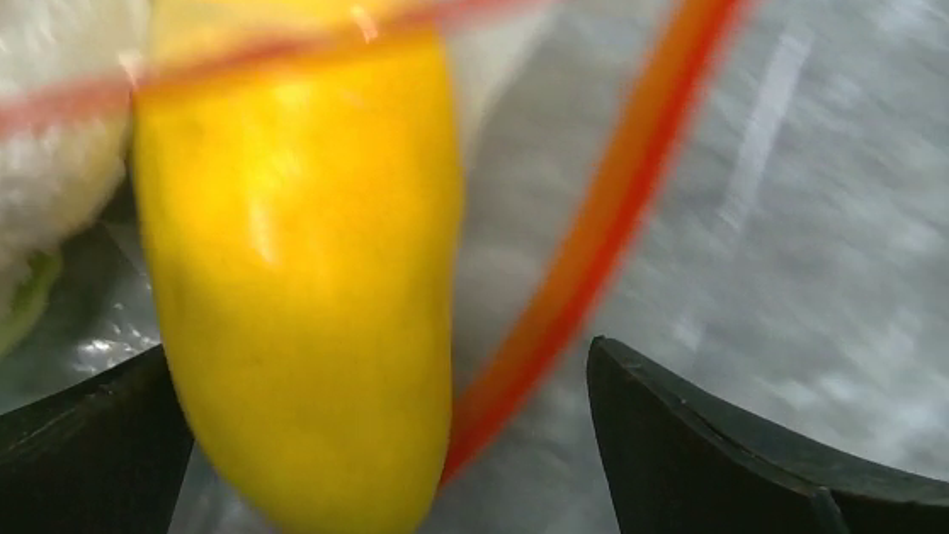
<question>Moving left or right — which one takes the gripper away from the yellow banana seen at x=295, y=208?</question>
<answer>Right.</answer>
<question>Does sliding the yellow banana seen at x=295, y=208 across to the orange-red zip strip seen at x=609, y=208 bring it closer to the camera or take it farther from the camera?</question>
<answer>Farther.</answer>
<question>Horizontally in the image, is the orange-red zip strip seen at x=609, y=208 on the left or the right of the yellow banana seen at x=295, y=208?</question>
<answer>Right.</answer>
